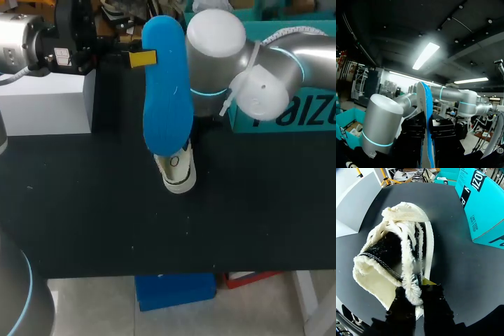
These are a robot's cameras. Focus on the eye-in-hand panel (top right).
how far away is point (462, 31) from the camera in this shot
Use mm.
Roughly 1386 mm from the viewpoint.
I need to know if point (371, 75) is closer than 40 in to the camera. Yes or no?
No.
